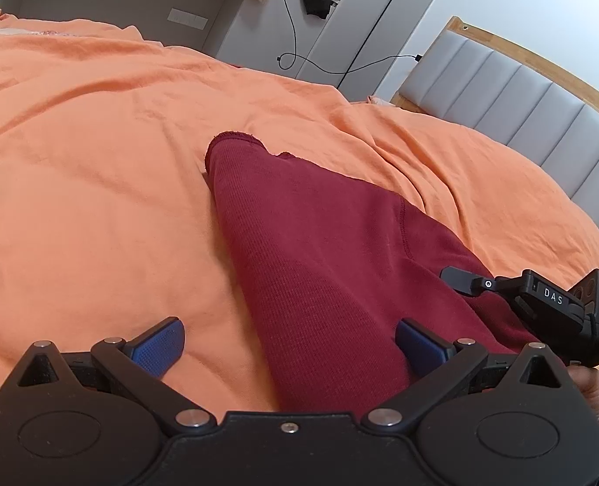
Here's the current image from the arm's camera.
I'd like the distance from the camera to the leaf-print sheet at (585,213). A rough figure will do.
not found

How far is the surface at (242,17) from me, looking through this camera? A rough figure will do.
135 centimetres

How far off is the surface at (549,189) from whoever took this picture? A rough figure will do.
52 centimetres

